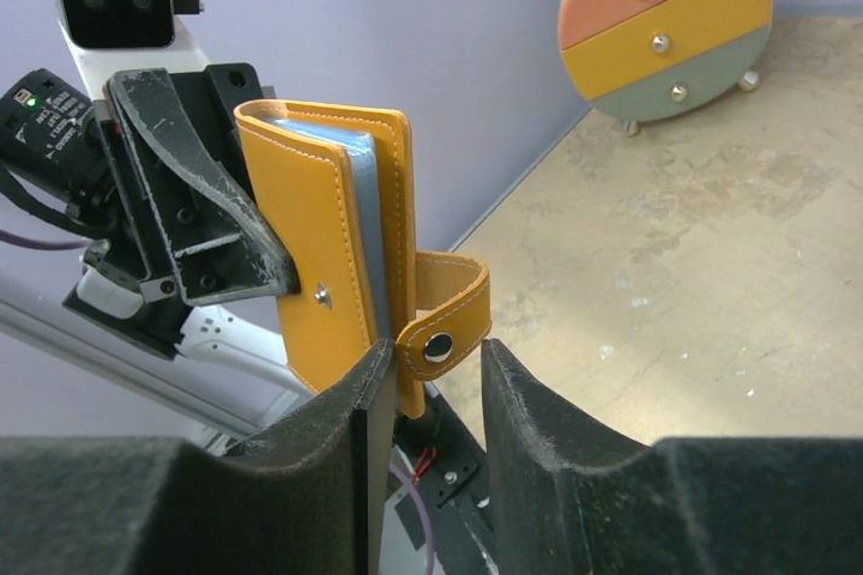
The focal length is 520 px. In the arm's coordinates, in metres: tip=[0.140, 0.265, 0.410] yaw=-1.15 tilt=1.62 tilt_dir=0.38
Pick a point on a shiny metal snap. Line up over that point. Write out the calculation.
Shiny metal snap: at (439, 347)
Spot straight below the gripper: (437, 349)
Offset right in the image ≈ 0.001 m
Offset up in the image ≈ 0.000 m
Image right, in the arm's axes = (cos(yaw), sin(yaw)) = (cos(-1.15), sin(-1.15)) = (0.408, -0.913)
Image up, in the arm's axes = (-sin(yaw), cos(yaw)) = (0.913, 0.408)
Move = offset right × image right + offset up × image up = 0.001 × (0.408, -0.913) + 0.000 × (0.913, 0.408) = (0.000, -0.001) m
Target = tip + move = (0.140, 0.265) + (0.000, -0.001) = (0.140, 0.264) m
Distance to move = √(0.000² + (-0.001)²) = 0.001 m
Lined up before the move (within 0.02 m)? 0.001 < 0.02, so yes
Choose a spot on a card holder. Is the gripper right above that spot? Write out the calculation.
Card holder: at (327, 240)
Spot straight below the gripper: (437, 349)
Offset right in the image ≈ -0.012 m
Offset up in the image ≈ 0.021 m
Image right, in the arm's axes = (cos(yaw), sin(yaw)) = (cos(-1.15), sin(-1.15)) = (0.408, -0.913)
Image up, in the arm's axes = (-sin(yaw), cos(yaw)) = (0.913, 0.408)
Move = offset right × image right + offset up × image up = -0.012 × (0.408, -0.913) + 0.021 × (0.913, 0.408) = (0.014, 0.020) m
Target = tip + move = (0.140, 0.265) + (0.014, 0.020) = (0.154, 0.285) m
Distance to move = √(0.014² + 0.020²) = 0.024 m
Lined up (within 0.02 m)? 0.024 ≥ 0.02, so no
